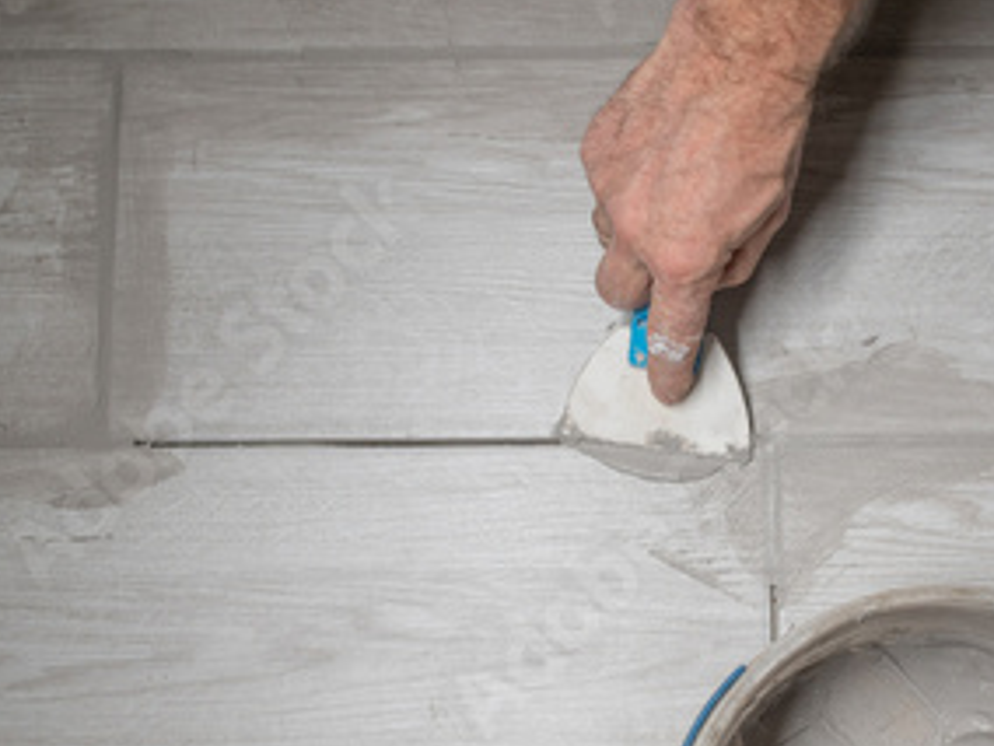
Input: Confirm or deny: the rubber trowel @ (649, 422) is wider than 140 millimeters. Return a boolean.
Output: False
